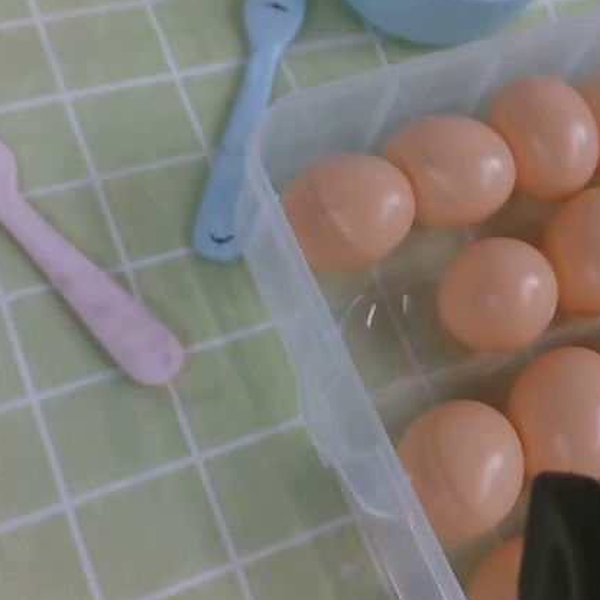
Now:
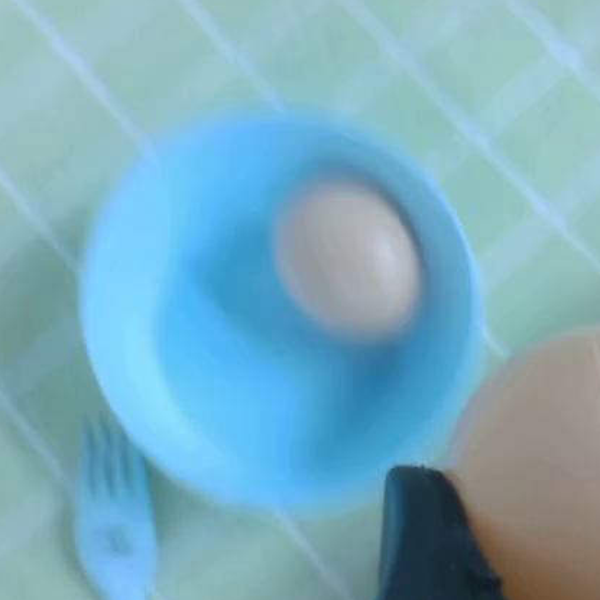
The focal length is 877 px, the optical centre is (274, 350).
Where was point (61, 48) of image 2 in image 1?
out of view
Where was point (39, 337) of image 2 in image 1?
out of view
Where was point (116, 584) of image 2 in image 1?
[266, 30]
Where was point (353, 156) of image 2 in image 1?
out of view
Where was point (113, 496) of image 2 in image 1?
out of view
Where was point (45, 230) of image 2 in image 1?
out of view
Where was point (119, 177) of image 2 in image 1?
out of view
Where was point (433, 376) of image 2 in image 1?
out of view
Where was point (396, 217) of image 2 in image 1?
out of view
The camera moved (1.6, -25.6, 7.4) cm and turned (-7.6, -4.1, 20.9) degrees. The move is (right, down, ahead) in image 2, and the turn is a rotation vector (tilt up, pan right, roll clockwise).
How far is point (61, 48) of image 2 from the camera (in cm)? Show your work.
Same point in image 1: out of view, so can't triangulate
Estimated depth ~ 34.5 cm
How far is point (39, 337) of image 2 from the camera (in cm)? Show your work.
Same point in image 1: out of view, so can't triangulate
Estimated depth ~ 31.6 cm
